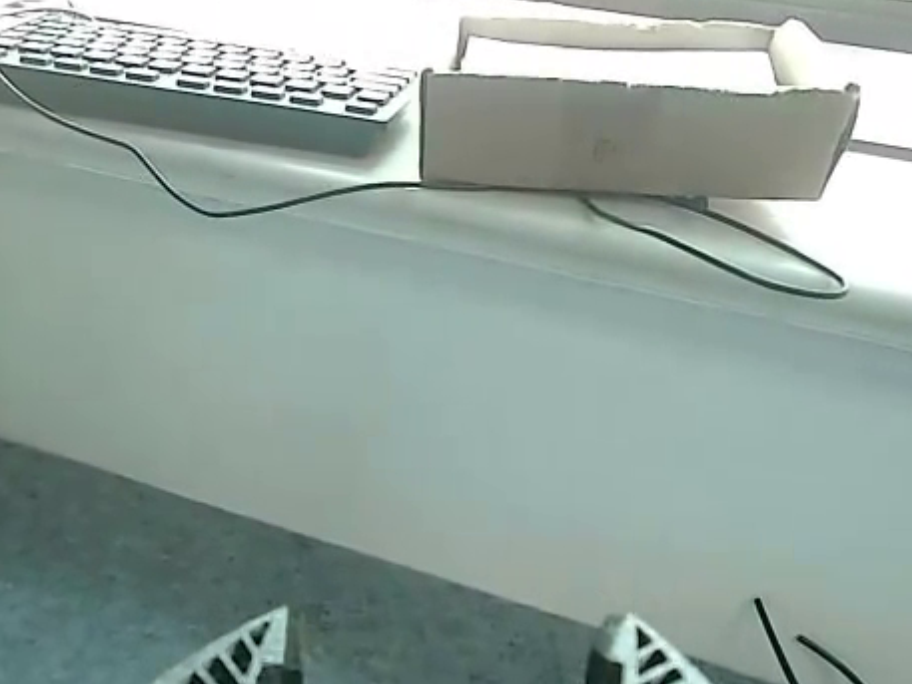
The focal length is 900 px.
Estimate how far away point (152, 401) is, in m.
0.61
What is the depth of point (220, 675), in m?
0.11
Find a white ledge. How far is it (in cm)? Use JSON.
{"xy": [310, 389], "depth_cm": 54.5}
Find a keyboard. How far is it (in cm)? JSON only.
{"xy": [110, 58], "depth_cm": 46.9}
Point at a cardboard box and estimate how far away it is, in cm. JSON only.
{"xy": [637, 130], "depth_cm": 39.0}
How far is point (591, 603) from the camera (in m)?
0.56
